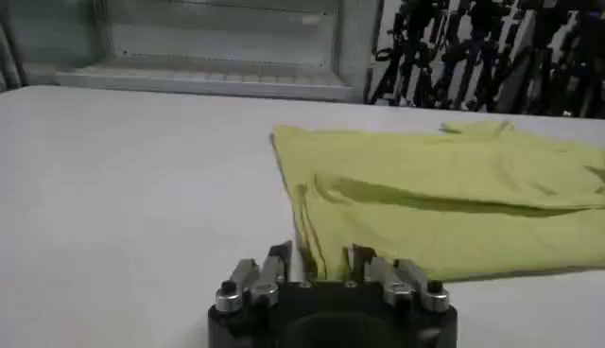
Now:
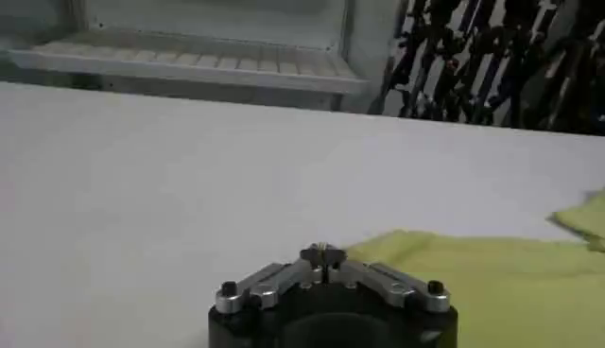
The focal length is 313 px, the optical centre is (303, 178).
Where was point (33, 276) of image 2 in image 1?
[128, 176]
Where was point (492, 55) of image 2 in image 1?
[464, 64]
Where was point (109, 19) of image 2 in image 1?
[131, 47]
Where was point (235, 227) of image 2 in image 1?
[248, 158]
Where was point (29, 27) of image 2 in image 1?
[70, 56]
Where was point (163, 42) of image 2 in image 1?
[178, 63]
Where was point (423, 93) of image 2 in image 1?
[405, 99]
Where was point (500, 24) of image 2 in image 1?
[469, 37]
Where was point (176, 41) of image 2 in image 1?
[189, 62]
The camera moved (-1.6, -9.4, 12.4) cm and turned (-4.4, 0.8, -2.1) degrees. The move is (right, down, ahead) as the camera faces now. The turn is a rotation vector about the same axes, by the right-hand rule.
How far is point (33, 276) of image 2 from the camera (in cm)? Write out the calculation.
Match in image 1: (128, 176)
Lens distortion: small
Corrected for the turn = (128, 176) rotated by (4.4, -0.8, 2.1) degrees = (122, 145)
Shift in y = 145 - 276 = -131 px
Pixels from centre = 145 - 178 = -33 px
Depth = (focal length * move down - pixels from centre * move ahead) / shift = (313 * (-9.4) - (-33) * 12.4) / (-131) = (-2942.2 - (-409.2)) / (-131) = -2533 / (-131) = 19.3 cm
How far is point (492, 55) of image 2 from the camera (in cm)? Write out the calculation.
Match in image 1: (464, 64)
Lens distortion: small
Corrected for the turn = (464, 64) rotated by (4.4, -0.8, 2.1) degrees = (468, 43)
Shift in x = 468 - 492 = -24 px
Pixels from centre = 468 - 303 = 165 px
Depth = (focal length * move right - pixels from centre * move ahead) / shift = (313 * (-1.6) - 165 * 12.4) / (-24) = (-500.8 - 2046) / (-24) = -2546.8 / (-24) = 106.1 cm
